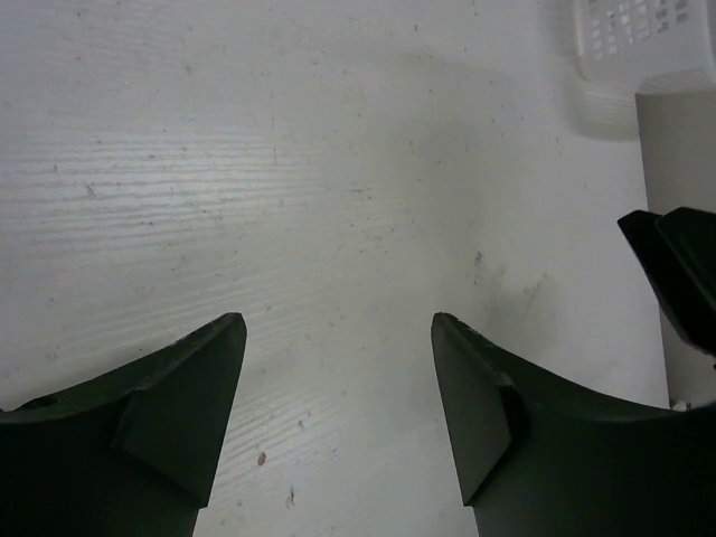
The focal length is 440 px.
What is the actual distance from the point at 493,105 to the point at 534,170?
0.072m

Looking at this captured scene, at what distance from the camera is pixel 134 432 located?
0.078 metres

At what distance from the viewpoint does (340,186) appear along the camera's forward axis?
0.237 meters

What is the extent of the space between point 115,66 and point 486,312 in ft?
0.873

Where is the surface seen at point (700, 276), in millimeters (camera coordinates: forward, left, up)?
(182, -148, -1)

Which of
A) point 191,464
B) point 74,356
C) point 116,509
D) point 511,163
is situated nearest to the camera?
point 116,509

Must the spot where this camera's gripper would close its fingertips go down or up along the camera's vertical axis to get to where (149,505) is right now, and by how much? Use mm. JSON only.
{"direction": "down", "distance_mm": 28}

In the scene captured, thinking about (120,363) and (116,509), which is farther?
(120,363)

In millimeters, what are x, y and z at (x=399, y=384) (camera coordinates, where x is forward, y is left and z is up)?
(260, -30, -65)

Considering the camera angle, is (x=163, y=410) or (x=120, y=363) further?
(x=120, y=363)

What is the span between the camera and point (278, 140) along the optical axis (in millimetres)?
213

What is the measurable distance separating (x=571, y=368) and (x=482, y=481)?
0.354m

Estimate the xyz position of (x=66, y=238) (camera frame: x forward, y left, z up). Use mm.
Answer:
(156, 102, 13)

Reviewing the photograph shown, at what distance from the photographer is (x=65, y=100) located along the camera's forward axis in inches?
6.20

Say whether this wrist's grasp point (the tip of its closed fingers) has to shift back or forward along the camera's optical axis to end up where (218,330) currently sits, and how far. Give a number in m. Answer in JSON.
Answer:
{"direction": "back", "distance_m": 0.023}

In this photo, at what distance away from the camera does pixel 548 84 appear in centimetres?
39.4

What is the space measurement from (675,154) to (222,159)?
0.610 m

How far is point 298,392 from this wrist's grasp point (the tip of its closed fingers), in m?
0.080

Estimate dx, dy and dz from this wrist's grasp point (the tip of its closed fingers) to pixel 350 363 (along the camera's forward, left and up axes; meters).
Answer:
(0.087, -0.005, -0.031)

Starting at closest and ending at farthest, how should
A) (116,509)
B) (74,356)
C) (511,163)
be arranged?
(116,509) → (74,356) → (511,163)

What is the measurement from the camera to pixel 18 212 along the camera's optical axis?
14.8 centimetres

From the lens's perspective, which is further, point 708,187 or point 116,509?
point 708,187

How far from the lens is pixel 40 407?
0.240 ft

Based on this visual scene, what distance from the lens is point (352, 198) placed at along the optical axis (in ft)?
0.794

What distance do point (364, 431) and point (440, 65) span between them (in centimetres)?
24.1

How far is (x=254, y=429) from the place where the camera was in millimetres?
199

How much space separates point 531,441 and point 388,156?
21.5 centimetres
